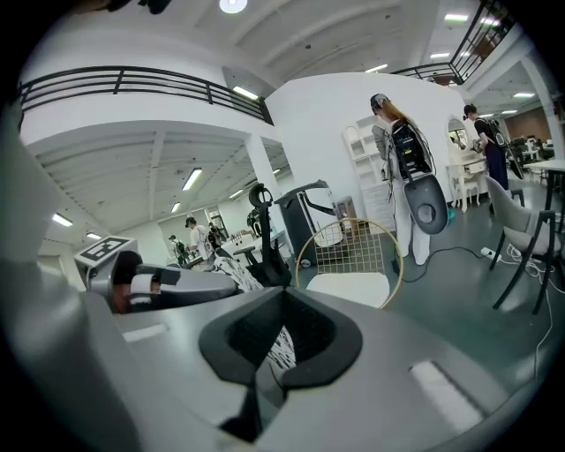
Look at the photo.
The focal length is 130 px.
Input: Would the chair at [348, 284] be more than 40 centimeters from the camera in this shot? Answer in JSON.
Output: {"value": true}
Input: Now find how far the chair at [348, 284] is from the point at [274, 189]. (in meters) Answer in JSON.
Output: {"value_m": 1.908}
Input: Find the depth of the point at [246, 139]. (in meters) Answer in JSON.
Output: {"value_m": 2.156}
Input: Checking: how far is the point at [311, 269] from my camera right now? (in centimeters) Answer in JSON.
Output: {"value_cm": 164.0}
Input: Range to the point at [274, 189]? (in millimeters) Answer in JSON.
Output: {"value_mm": 2212}
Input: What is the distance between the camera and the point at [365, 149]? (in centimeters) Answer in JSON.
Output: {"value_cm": 180.6}
